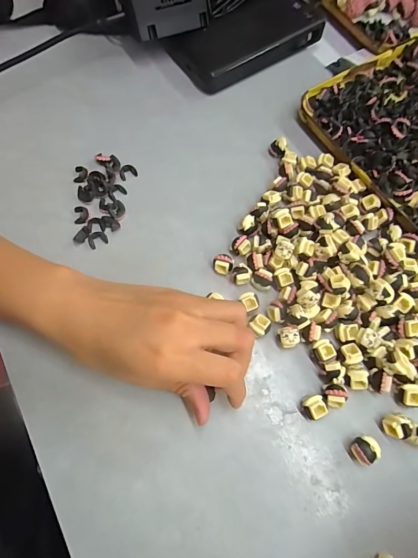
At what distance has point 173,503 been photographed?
21.6 cm

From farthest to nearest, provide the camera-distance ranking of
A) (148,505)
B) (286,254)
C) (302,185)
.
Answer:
(302,185) > (286,254) > (148,505)

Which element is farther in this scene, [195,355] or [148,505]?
[148,505]

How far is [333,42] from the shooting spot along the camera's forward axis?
1.276 ft

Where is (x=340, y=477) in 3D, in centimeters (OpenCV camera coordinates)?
(8.7, 13.1, 22.3)

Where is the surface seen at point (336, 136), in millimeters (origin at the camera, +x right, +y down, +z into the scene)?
(118, -131, 311)

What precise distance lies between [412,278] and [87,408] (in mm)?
262

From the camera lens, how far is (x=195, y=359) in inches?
7.65

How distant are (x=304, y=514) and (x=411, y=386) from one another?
111 mm

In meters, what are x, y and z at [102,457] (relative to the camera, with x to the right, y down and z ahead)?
(-0.072, 0.120, 0.227)

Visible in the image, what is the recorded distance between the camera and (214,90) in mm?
352

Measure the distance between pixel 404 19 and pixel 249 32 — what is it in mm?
194

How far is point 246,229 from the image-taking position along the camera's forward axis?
282mm

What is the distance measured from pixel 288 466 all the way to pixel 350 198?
21.6 cm

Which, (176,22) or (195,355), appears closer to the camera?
(195,355)

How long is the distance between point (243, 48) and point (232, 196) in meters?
0.165

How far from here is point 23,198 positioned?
30.9cm

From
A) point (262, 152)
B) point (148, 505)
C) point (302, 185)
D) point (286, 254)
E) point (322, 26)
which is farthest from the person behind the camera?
point (322, 26)

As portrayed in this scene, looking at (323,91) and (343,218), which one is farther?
(323,91)

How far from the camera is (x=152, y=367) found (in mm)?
189

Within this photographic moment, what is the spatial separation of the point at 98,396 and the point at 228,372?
0.345ft

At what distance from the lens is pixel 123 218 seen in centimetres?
29.4

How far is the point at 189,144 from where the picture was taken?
330mm
